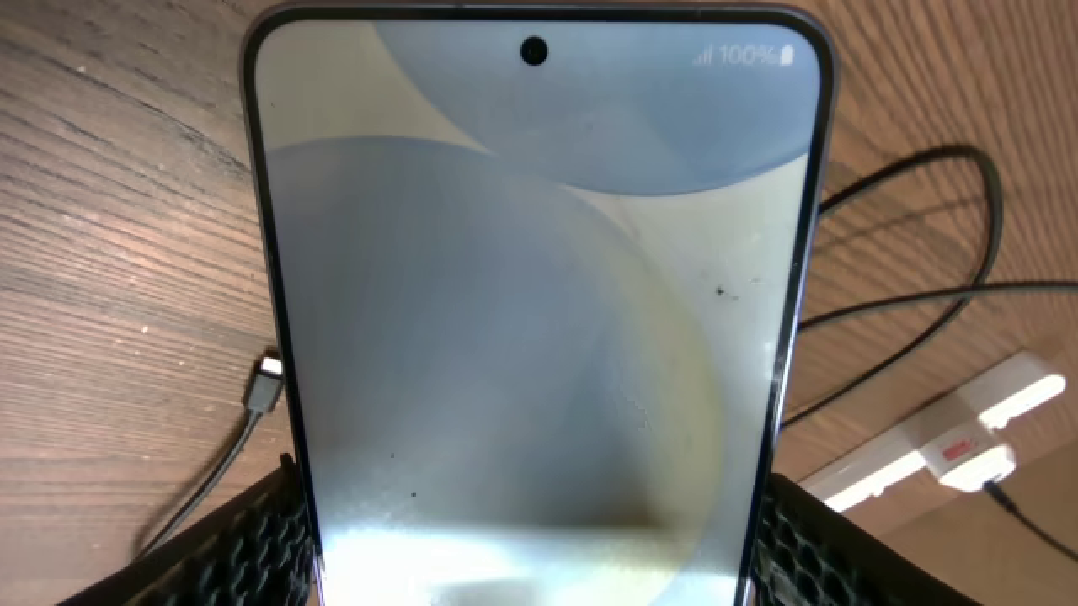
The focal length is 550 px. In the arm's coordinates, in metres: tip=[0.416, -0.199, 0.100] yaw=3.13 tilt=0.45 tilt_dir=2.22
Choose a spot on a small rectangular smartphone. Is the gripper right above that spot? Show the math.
Small rectangular smartphone: at (536, 165)
Spot straight below the gripper: (535, 497)
Offset right in the image ≈ 0.005 m
Offset up in the image ≈ 0.053 m
Image right, in the arm's axes = (cos(yaw), sin(yaw)) = (cos(3.13), sin(3.13)) = (-1.000, 0.012)
Image up, in the arm's axes = (-sin(yaw), cos(yaw)) = (-0.012, -1.000)
Move = offset right × image right + offset up × image up = 0.005 × (-1.000, 0.012) + 0.053 × (-0.012, -1.000) = (-0.006, -0.053) m
Target = tip + move = (0.416, -0.199) + (-0.006, -0.053) = (0.410, -0.252) m
Distance to move = √((-0.006)² + (-0.053)²) = 0.053 m
Lined up (within 0.02 m)? 0.053 ≥ 0.02, so no
